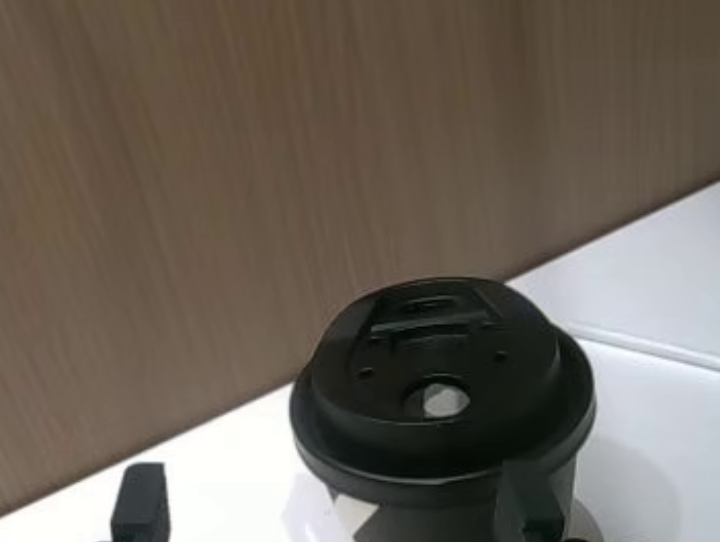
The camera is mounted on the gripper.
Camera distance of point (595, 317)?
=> 16.9 in
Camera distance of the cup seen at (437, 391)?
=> 8.7 in
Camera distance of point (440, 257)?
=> 17.8 in
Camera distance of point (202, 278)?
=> 15.1 in
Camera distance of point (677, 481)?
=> 12.5 in
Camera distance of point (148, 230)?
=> 14.2 in
